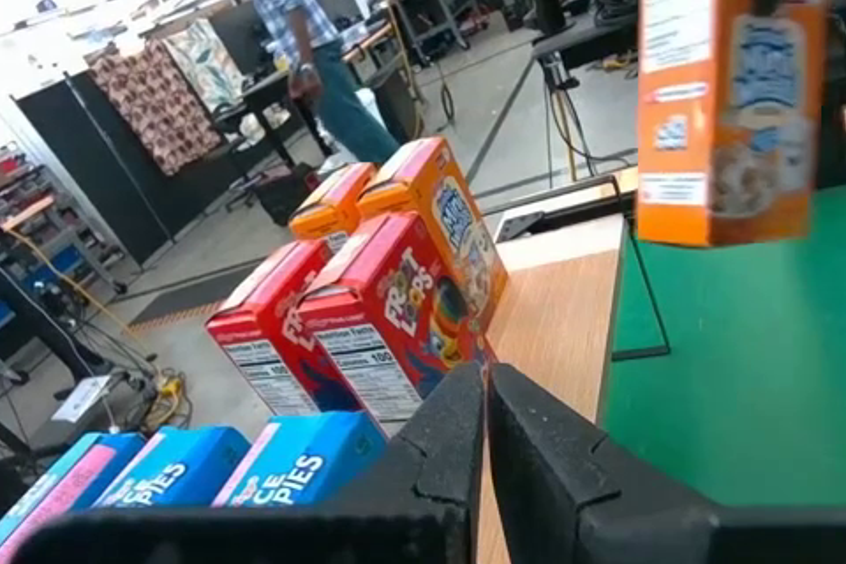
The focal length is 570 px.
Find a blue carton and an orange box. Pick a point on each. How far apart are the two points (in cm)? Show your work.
Blue carton: pixel (67, 487), depth ≈ 21.3 cm
Orange box: pixel (730, 62), depth ≈ 23.5 cm
Gap in the image plane ≈ 31.1 cm
Depth gap = 23.5 − 21.3 = 2.2 cm
Total distance = √(gap in the image plane² + depth gap²) = √(31.1² + 2.2²) = 31.2 cm
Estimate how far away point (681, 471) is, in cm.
41.3
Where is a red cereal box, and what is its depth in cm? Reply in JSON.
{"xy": [385, 311], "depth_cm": 26.1}
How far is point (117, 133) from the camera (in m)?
4.882
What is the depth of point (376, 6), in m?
4.595
